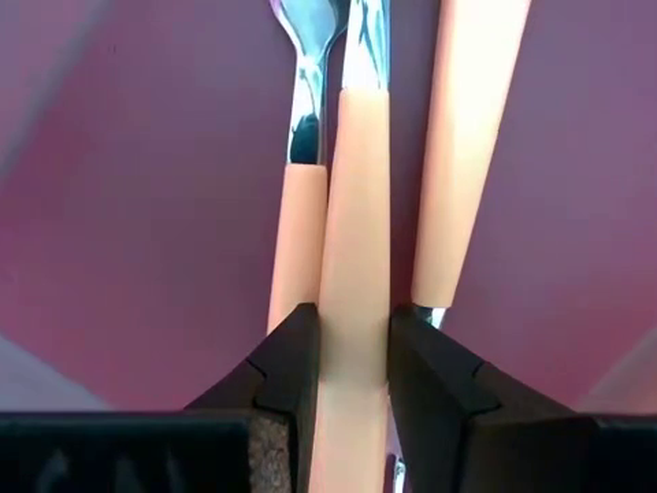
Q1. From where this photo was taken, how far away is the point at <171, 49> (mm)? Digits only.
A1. 101

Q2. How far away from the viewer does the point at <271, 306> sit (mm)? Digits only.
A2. 109

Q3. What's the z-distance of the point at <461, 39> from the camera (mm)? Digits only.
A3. 100

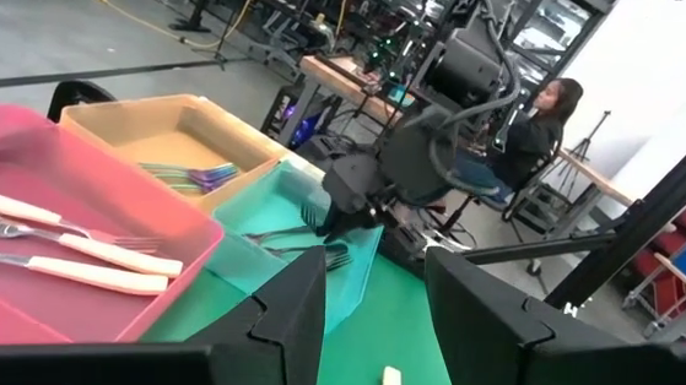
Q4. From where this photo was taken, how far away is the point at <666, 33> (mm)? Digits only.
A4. 3887

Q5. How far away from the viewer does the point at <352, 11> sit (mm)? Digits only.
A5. 4741

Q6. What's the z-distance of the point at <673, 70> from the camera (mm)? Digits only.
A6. 3805

